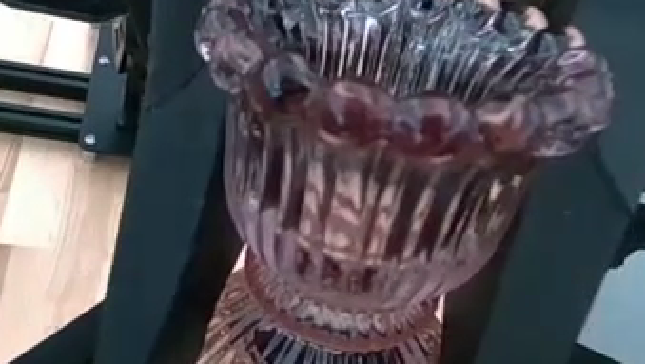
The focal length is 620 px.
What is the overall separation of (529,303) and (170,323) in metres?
0.041

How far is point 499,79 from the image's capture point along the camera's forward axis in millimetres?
65

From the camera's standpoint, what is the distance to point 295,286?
7.1 cm

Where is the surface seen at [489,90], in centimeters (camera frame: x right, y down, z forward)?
(1.6, -0.9, 6.5)

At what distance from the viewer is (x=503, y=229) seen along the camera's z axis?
7.0 centimetres

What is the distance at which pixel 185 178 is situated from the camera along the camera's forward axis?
0.069m

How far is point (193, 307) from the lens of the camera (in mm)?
75

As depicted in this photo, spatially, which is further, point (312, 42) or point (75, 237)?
point (75, 237)

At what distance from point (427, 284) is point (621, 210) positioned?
22mm

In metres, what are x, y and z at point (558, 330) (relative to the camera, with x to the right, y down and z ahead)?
(0.025, 0.016, 0.070)

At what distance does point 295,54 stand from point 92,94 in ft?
1.756

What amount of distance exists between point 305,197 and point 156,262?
0.020m

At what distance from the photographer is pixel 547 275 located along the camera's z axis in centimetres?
7.0

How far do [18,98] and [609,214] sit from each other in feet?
1.881

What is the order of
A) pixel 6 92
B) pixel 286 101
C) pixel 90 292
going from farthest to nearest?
pixel 6 92, pixel 90 292, pixel 286 101

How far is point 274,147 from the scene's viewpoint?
0.063 m

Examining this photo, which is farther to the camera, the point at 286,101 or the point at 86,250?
the point at 86,250

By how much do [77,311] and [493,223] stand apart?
0.445 metres

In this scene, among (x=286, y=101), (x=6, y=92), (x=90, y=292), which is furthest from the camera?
(x=6, y=92)

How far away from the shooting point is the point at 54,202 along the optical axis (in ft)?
1.642

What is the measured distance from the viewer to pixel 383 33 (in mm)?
66

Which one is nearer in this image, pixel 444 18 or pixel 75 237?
pixel 444 18

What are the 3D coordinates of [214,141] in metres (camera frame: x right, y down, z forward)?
(-0.012, -0.004, 0.069)
